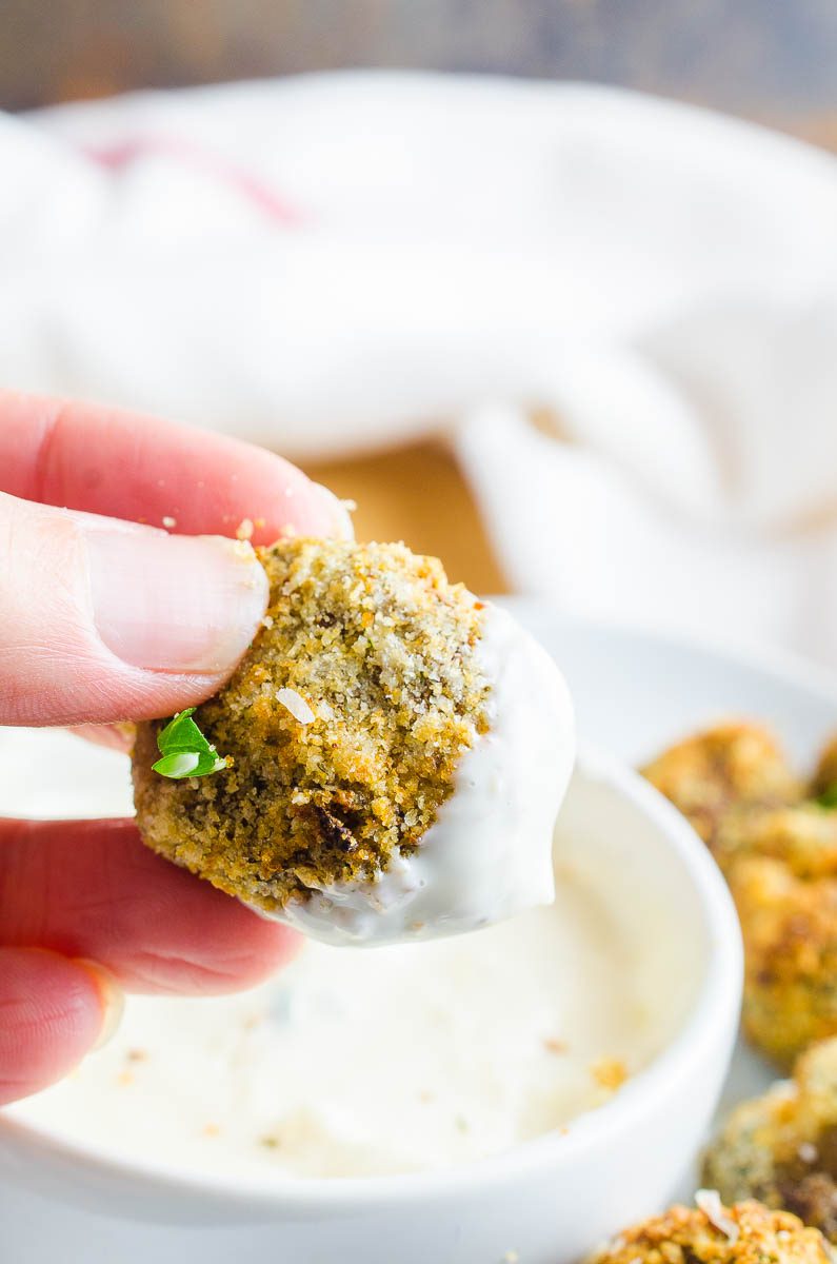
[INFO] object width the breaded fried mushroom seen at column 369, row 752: 4 cm
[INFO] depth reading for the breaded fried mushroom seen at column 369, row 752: 18 cm
